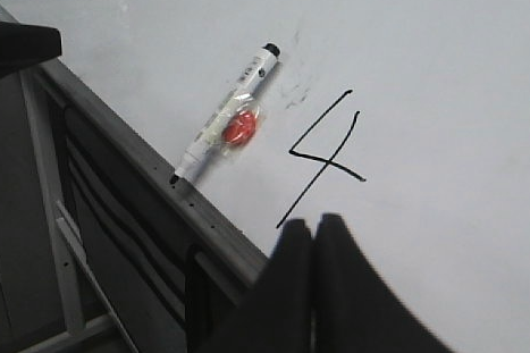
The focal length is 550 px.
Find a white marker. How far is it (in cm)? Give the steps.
Location: (259, 68)
Edges: (174, 183), (275, 46)
Span in the image = √((275 − 174)² + (183 − 46)²) = 170 px
Real span ≈ 13.3 cm
Depth = focal length × real span ÷ span in the image = 550 × 13.3 ÷ 170 = 43.0 cm
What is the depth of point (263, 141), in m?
0.408
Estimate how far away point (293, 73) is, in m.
0.427
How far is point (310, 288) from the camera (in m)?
0.085
